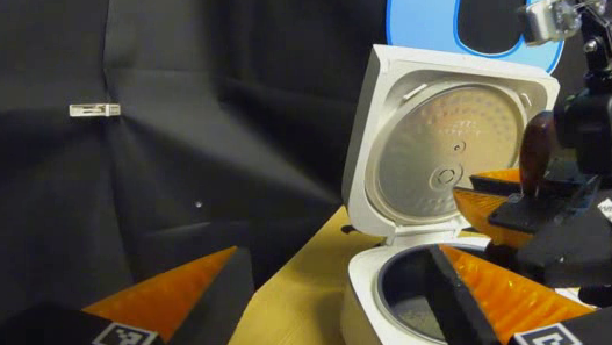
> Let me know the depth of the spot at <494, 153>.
411 millimeters
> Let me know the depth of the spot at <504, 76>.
331 millimeters
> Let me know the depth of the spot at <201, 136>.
747 millimeters
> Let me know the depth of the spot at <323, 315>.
487 millimeters
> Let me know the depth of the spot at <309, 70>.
630 millimeters
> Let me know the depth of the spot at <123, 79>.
641 millimeters
